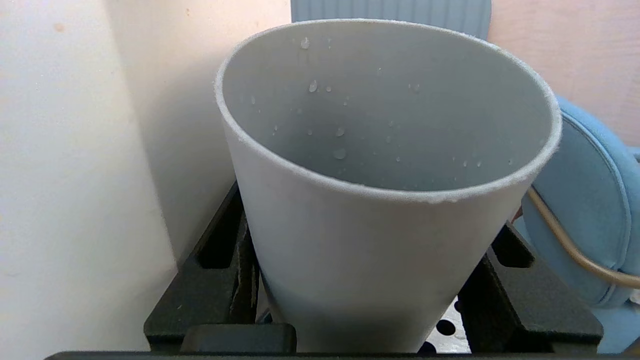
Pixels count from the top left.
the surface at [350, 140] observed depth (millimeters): 110
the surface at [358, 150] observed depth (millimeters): 111
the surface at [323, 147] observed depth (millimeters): 112
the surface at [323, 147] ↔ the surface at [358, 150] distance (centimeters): 1.2
